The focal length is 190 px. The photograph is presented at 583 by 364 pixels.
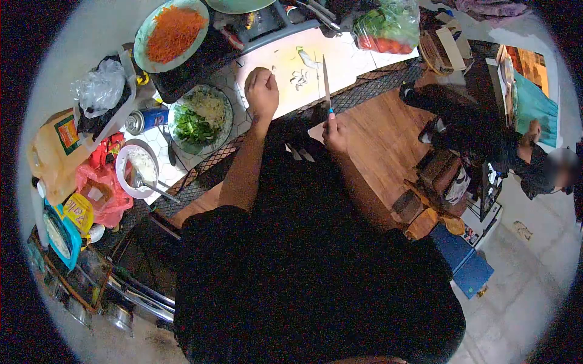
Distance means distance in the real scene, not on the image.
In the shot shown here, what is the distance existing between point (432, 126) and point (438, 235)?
51.12 inches

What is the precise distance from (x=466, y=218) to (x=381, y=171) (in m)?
1.557

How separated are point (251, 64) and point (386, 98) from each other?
143.5cm

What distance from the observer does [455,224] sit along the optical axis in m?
1.783

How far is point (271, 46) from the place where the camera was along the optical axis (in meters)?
0.431

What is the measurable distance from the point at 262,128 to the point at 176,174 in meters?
0.366

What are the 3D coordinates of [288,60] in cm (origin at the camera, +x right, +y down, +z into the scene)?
(-4.5, -36.4, 46.6)

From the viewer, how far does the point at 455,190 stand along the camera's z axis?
153.4 cm

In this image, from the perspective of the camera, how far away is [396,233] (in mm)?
1688

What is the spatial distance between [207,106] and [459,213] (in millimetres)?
2693

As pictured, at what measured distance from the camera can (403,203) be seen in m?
1.999

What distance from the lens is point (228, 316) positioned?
54.3 cm

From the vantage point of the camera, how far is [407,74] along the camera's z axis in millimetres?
1321

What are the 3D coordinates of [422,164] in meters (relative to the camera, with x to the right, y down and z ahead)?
(1.349, -0.211, 1.819)

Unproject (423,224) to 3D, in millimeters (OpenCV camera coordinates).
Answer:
(1316, 450, 1710)

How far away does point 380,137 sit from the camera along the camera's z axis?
5.457ft

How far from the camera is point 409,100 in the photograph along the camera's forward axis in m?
1.479
